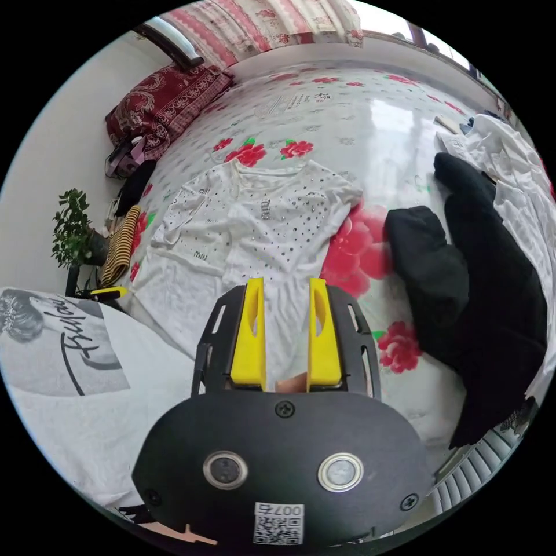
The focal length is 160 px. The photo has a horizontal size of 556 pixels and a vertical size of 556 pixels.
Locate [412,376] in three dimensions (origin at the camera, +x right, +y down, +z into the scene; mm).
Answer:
(187, 128, 159)

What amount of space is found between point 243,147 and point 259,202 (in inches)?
9.75

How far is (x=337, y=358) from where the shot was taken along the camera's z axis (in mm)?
64

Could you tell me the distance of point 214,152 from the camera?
0.403 meters

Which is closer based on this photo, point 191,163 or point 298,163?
point 298,163

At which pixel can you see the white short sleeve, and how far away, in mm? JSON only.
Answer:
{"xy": [255, 231], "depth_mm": 277}

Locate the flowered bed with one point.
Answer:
(370,121)

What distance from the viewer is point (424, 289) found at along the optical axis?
13.8 centimetres

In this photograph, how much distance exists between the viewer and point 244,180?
1.033ft

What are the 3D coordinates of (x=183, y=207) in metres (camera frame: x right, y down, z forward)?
(-0.251, -0.204, 0.357)

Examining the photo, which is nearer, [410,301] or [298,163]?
[410,301]

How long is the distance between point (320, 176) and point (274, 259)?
0.180 m

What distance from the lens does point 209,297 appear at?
11.17 inches

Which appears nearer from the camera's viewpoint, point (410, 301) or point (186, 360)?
point (410, 301)

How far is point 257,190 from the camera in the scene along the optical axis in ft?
0.977

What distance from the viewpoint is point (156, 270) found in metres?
0.363

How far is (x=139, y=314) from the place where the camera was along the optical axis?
1.187 ft

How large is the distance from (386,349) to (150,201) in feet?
2.761

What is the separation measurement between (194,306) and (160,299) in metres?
0.132
